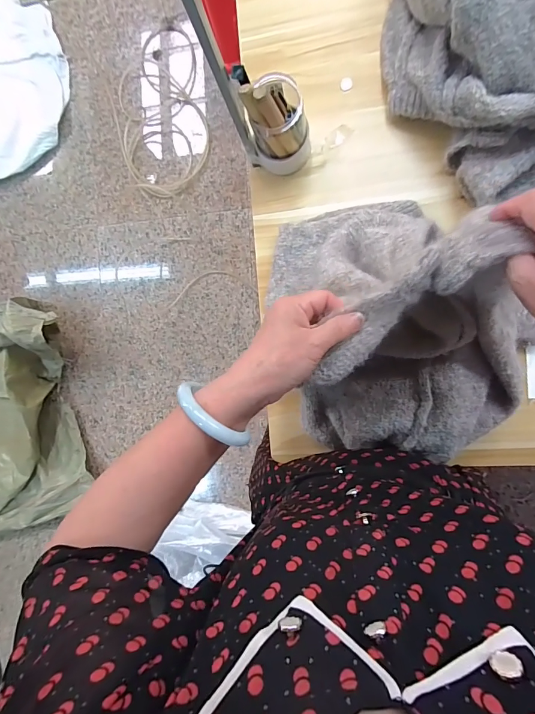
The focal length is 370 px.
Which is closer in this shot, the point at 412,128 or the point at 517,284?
the point at 517,284

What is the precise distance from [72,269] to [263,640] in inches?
60.62

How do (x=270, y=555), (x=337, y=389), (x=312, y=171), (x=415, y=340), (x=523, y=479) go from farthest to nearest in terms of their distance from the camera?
1. (x=523, y=479)
2. (x=312, y=171)
3. (x=337, y=389)
4. (x=415, y=340)
5. (x=270, y=555)

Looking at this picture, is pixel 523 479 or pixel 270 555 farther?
pixel 523 479

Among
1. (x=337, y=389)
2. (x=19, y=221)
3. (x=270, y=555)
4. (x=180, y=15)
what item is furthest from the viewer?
(x=19, y=221)

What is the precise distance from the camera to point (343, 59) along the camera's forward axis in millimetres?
552

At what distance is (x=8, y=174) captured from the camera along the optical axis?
1.436m

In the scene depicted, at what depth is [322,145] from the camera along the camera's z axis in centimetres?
54.1

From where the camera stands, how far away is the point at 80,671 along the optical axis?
0.630 feet

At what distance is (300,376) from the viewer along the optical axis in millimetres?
275

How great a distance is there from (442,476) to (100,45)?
5.840 feet

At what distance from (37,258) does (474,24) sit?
157.9 cm

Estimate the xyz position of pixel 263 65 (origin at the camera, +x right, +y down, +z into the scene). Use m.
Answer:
(-0.006, -0.452, 0.570)

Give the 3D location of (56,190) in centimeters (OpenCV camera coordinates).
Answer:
(-82.5, -65.1, 143.6)

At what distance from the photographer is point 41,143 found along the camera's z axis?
1412mm

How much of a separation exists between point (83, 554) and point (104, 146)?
1.533 m

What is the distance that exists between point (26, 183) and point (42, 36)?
54.5 centimetres

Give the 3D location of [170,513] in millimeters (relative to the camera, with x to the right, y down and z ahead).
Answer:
(-81, 129, 304)

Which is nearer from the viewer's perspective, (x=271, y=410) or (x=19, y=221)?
(x=271, y=410)

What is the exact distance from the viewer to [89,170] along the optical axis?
1.399m

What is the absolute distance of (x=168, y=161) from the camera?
1341 millimetres

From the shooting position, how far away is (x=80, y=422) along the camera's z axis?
4.731ft

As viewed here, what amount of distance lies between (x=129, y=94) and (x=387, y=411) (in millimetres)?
1496
